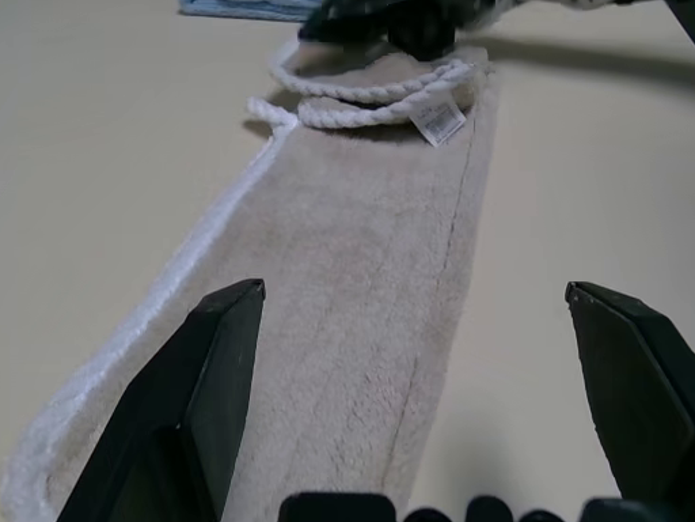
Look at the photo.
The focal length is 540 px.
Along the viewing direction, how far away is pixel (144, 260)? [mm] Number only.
249

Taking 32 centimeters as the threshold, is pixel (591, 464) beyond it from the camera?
no

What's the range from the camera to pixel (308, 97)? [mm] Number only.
320

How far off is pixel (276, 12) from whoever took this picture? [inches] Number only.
18.7

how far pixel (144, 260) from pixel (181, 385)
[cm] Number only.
18.1

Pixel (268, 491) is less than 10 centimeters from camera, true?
no

